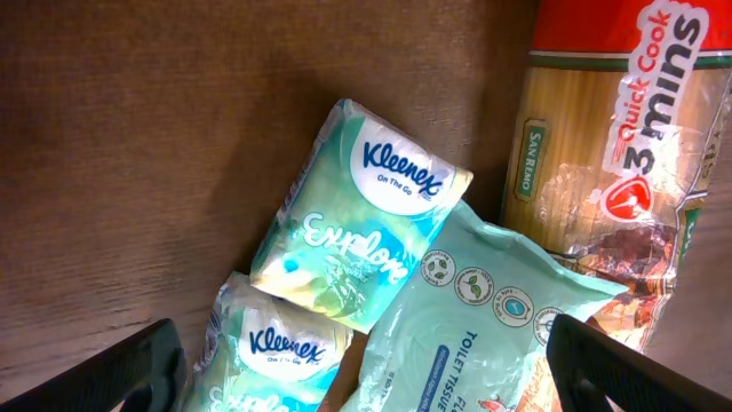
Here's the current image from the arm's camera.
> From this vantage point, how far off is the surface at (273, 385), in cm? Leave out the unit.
13.4
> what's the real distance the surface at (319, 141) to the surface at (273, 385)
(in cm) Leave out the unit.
8.9
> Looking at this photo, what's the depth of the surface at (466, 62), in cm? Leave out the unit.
14.7
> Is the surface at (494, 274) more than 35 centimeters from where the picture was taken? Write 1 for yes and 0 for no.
0
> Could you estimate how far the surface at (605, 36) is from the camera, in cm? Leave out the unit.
12.1
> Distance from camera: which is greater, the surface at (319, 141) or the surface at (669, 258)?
surface at (669, 258)
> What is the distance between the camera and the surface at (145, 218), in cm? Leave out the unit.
13.7
